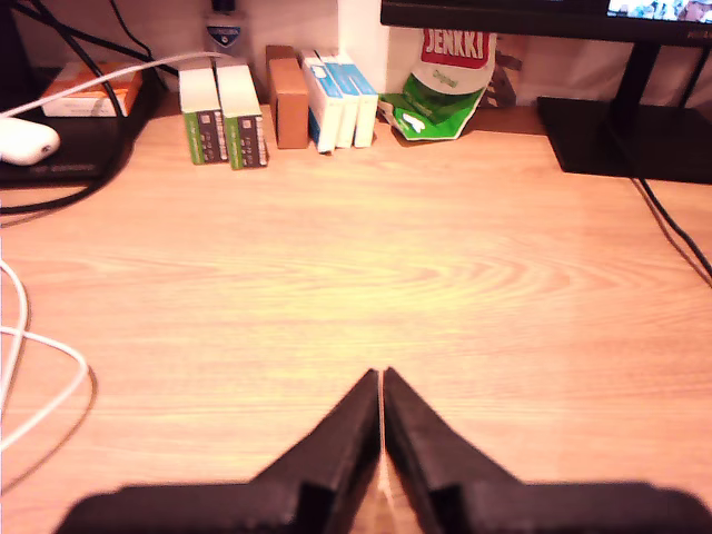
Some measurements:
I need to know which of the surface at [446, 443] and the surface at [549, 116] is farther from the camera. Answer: the surface at [549, 116]
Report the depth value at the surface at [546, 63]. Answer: 57.8 centimeters
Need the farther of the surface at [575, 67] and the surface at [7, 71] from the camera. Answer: the surface at [575, 67]
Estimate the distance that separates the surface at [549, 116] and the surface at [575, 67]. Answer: 7.6 centimeters
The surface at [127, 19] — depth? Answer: 53.3 centimeters
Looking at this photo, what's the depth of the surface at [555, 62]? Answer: 57.7 centimeters
